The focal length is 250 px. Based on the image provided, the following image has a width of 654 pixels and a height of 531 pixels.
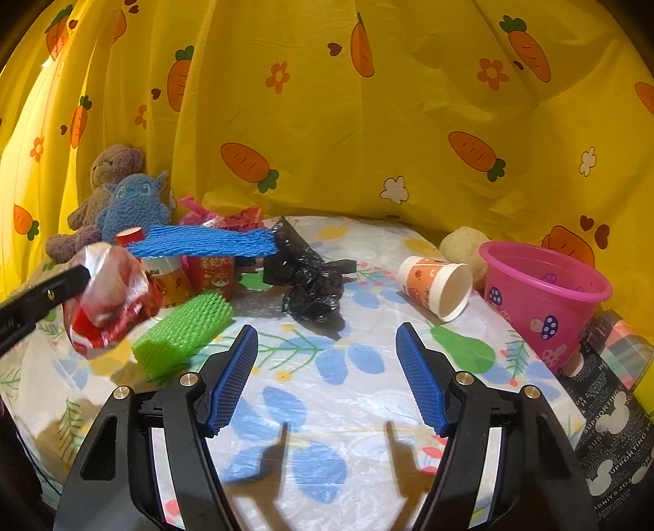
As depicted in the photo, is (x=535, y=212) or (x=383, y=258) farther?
(x=535, y=212)

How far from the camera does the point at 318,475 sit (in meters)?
0.12

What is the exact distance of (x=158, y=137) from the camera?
474 millimetres

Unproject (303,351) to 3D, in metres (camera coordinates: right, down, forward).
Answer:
(-0.021, 0.082, 0.237)

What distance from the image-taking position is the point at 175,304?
26.5 cm

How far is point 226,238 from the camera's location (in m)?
0.27

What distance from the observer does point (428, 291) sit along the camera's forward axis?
0.881 feet

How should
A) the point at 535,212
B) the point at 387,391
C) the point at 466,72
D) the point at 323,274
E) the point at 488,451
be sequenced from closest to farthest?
the point at 488,451
the point at 387,391
the point at 323,274
the point at 466,72
the point at 535,212

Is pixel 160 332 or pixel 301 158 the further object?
pixel 301 158

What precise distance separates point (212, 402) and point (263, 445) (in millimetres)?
123

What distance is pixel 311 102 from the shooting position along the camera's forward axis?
43.5cm

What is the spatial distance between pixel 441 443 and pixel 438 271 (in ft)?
0.60

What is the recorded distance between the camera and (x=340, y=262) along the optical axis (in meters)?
0.36

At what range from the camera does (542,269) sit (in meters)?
0.35

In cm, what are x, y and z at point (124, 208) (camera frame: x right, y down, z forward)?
(-45.3, -13.4, 42.7)

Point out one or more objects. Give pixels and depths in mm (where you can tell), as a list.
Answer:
- pink bucket (544,298)
- green foam net (184,337)
- tipped orange paper cup (437,286): 257 mm
- yellow carrot curtain (368,123): 422 mm
- flowered tablecloth (352,404): 180 mm
- crumpled black bag (311,282): 297 mm

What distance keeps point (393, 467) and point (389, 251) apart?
1.173 feet

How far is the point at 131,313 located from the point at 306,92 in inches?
19.66
